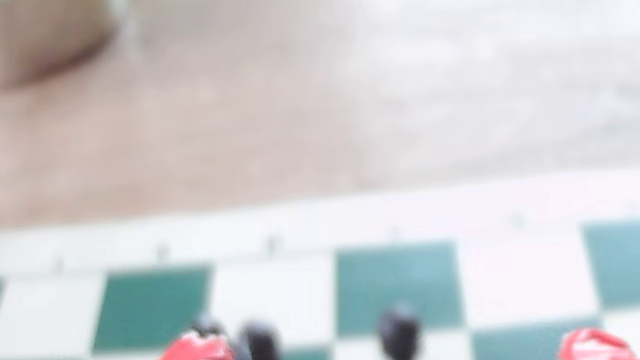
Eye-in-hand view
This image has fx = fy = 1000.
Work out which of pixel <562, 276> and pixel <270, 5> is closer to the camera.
pixel <562, 276>

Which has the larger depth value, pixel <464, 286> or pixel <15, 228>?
pixel <15, 228>

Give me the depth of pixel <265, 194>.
13.2 in

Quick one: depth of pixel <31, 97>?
16.2 in

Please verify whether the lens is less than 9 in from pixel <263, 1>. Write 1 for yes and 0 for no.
0

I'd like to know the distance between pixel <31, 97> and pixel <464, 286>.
8.7 in

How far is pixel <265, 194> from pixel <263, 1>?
5.7 in

